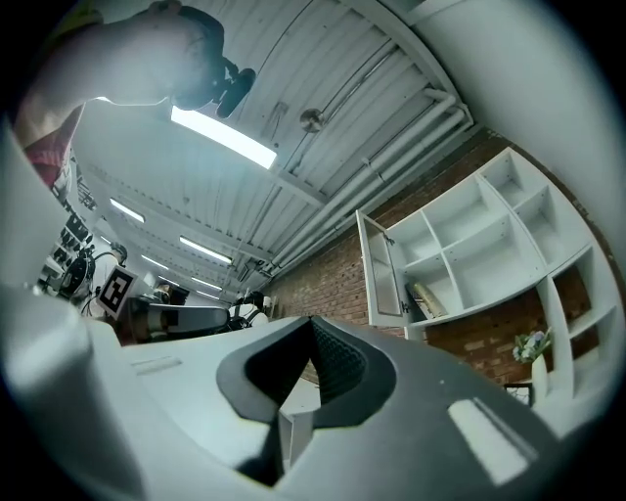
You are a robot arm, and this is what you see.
The distance between the lens and the spot at (x=393, y=215) is 136 centimeters.
The real-world distance between the spot at (x=398, y=194) and the spot at (x=226, y=276) is approximately 502 centimeters.
Of the two, the spot at (x=226, y=276) and the spot at (x=319, y=253), the farther is the spot at (x=226, y=276).
Seen from the camera, the spot at (x=385, y=247) lies at a depth of 87 centimeters.
Measured from the camera, the closer of the spot at (x=398, y=194) and the spot at (x=210, y=137) is the spot at (x=210, y=137).
Taking depth into account, the spot at (x=253, y=133) and the spot at (x=385, y=247) are 172 centimeters apart.
